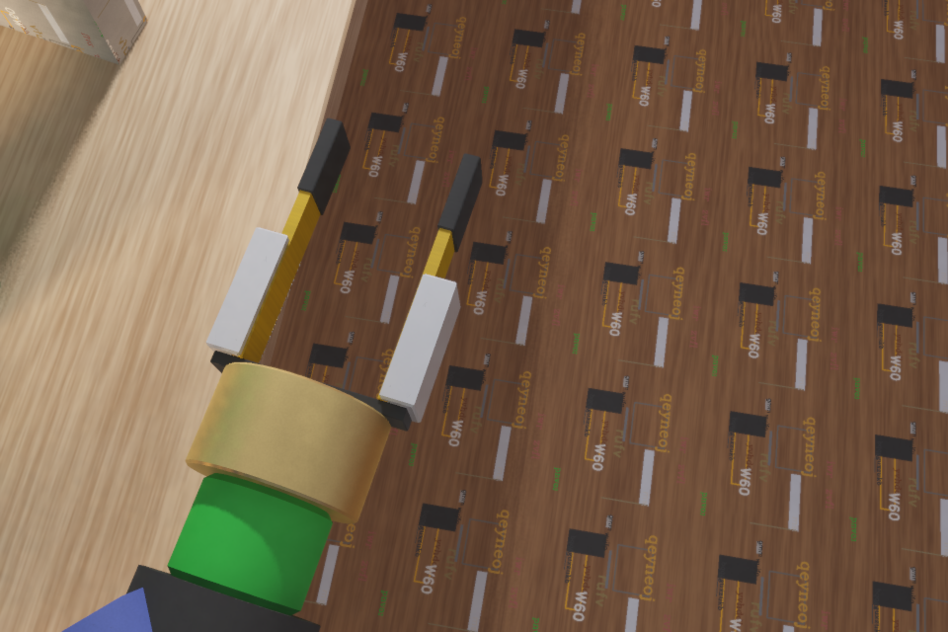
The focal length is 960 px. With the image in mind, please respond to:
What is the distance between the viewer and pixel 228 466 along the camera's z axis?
0.37 metres

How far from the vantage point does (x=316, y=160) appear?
44.8 cm

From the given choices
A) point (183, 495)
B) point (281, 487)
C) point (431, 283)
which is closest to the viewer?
point (281, 487)

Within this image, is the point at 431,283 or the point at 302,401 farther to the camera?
the point at 431,283

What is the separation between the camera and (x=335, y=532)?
1.40 m

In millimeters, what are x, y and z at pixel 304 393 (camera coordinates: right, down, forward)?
(-68, 31, 383)

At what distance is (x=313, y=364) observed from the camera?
1497 millimetres

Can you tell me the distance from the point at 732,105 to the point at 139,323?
4.474ft

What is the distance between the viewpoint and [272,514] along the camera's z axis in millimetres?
377

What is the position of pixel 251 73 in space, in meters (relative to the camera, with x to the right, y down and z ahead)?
(-0.136, -0.148, 0.586)

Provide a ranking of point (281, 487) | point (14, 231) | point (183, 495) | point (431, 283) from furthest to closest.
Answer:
point (14, 231) > point (183, 495) > point (431, 283) > point (281, 487)

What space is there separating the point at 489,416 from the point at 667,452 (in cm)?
27.3

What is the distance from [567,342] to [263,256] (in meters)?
1.11

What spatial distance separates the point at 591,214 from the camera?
1.59 metres

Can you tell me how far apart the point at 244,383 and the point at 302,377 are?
25mm

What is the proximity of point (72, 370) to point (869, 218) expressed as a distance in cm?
139.5

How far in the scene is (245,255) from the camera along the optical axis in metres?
0.43

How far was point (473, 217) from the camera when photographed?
1.59m

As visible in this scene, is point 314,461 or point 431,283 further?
point 431,283

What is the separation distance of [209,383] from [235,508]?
148 mm

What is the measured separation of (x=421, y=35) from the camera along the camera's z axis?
1.73m

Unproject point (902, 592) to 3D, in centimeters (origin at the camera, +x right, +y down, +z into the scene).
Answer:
(60.9, 39.4, 136.1)
